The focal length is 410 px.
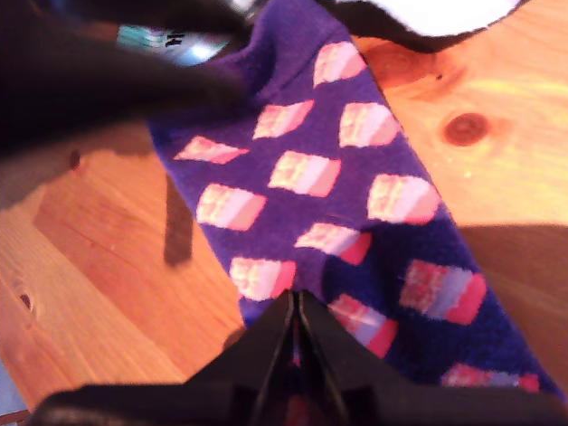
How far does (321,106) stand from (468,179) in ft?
0.183

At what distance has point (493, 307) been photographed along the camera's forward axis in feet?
0.350

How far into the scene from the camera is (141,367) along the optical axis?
0.673 feet

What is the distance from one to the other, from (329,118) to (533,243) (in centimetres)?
7.5

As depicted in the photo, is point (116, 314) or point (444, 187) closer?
point (444, 187)

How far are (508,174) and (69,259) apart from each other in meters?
0.252

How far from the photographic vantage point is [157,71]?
0.126 meters

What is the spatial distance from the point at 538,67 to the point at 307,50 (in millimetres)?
76

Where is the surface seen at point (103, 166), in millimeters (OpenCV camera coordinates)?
(-116, -30, 267)

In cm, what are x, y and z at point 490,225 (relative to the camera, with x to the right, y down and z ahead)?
(6.4, 0.4, 12.8)

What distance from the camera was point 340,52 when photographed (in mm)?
147

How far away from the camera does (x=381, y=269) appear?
12.2cm

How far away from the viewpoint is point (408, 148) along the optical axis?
127 millimetres

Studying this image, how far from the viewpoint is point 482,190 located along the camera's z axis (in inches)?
5.17

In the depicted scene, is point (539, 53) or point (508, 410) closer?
point (508, 410)

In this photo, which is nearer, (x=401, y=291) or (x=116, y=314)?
(x=401, y=291)

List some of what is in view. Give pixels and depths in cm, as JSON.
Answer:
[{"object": "navy fabric", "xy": [310, 178], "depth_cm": 14.0}]

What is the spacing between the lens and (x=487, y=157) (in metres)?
0.133
